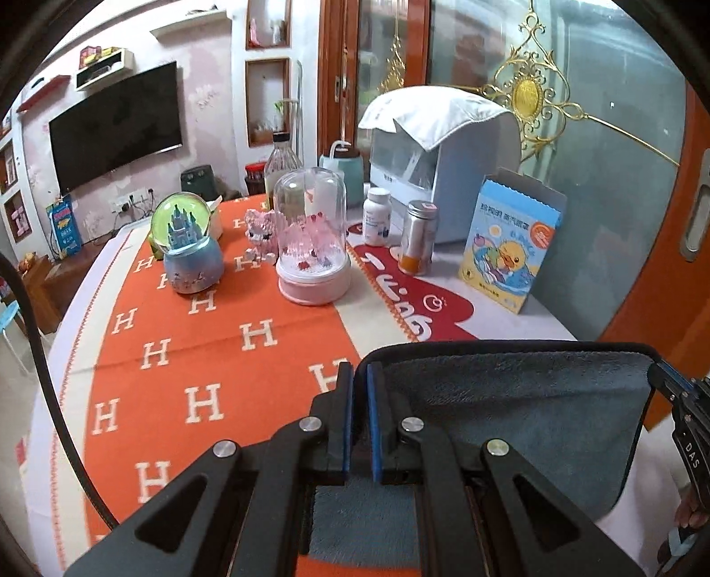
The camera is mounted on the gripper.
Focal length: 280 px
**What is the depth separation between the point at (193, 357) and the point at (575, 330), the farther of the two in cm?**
11.7

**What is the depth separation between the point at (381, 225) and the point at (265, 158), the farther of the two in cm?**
120.2

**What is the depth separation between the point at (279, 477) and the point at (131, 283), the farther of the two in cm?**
35.1

